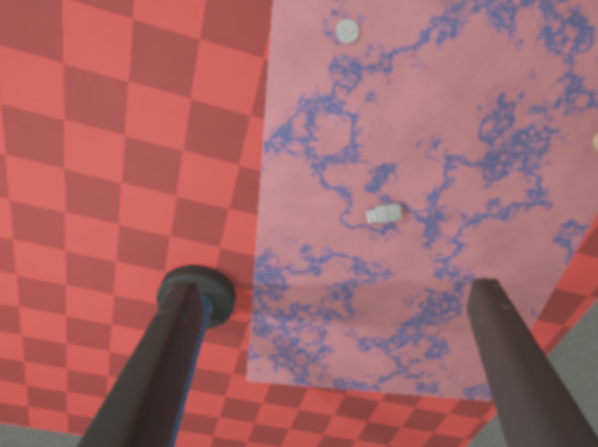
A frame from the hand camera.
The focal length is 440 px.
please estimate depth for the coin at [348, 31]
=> 35.0 cm
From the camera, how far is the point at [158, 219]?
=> 47.9 cm
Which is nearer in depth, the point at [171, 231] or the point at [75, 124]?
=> the point at [75, 124]
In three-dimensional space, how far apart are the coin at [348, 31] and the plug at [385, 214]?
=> 18.5 cm
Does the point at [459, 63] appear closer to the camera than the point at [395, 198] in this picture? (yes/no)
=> yes
